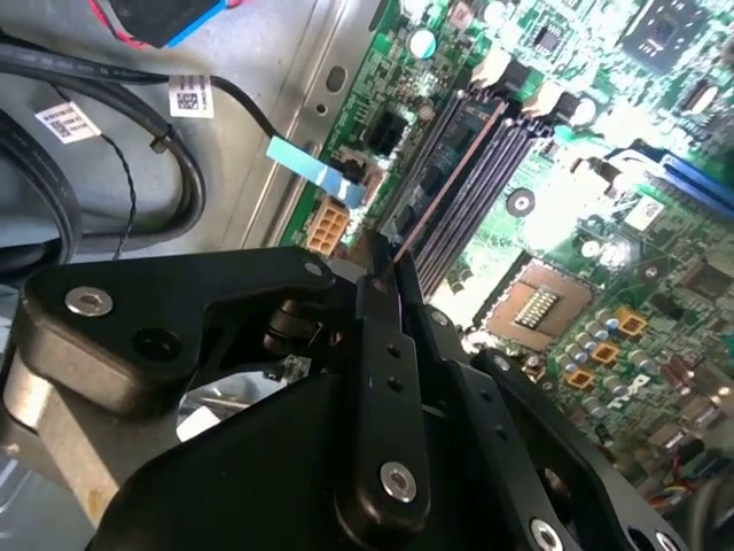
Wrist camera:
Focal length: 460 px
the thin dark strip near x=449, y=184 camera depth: 16.6 cm
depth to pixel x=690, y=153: 17.8 cm
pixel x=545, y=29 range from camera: 15.1 cm
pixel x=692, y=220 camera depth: 19.3 cm
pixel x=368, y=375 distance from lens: 8.1 cm
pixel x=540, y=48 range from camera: 15.4 cm
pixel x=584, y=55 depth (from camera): 15.7 cm
